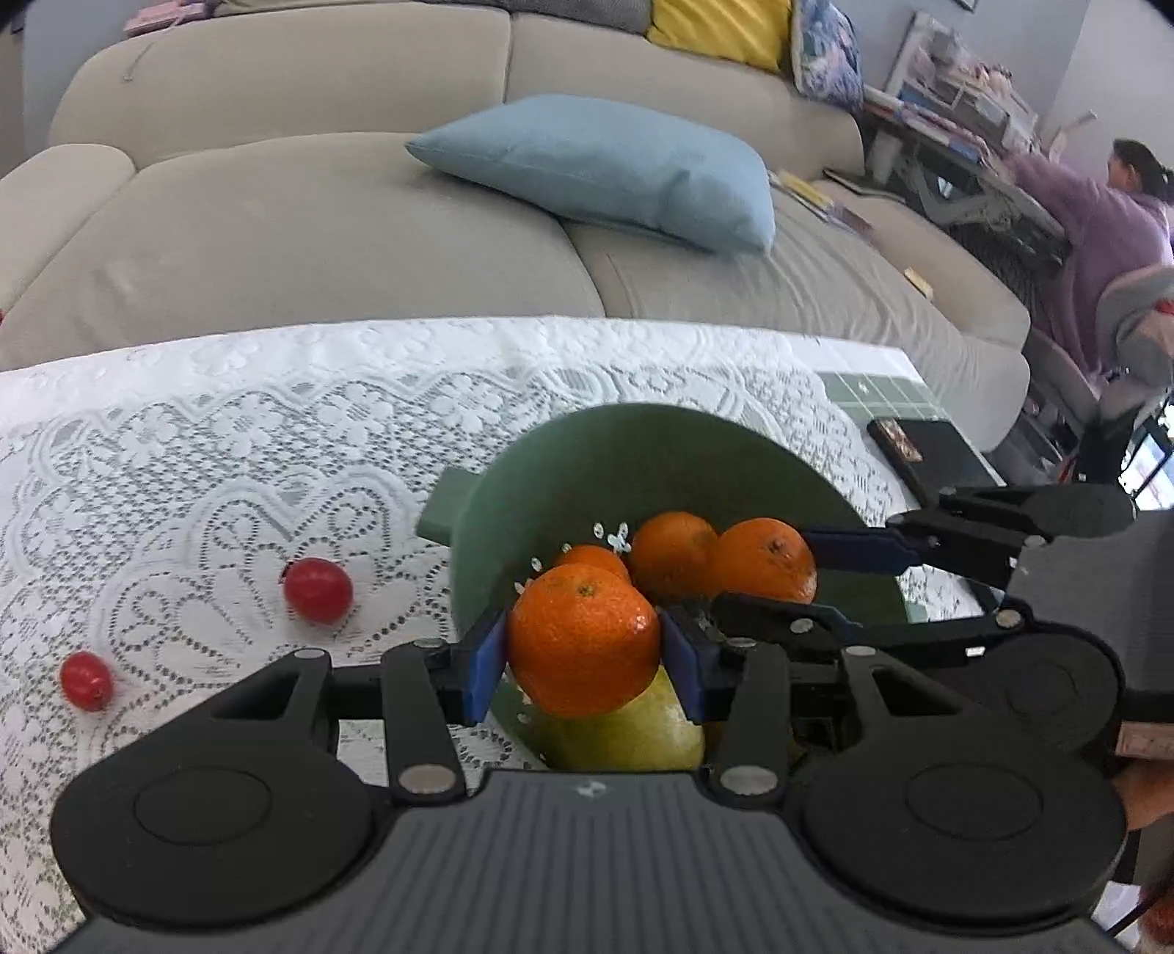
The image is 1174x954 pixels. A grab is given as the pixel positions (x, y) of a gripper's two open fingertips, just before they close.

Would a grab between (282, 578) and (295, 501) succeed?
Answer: No

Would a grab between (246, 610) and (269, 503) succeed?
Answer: No

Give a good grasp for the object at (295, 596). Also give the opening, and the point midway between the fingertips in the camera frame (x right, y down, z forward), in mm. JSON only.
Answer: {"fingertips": [[278, 590], [367, 602]], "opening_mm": 47, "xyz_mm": [-129, 51, 238]}

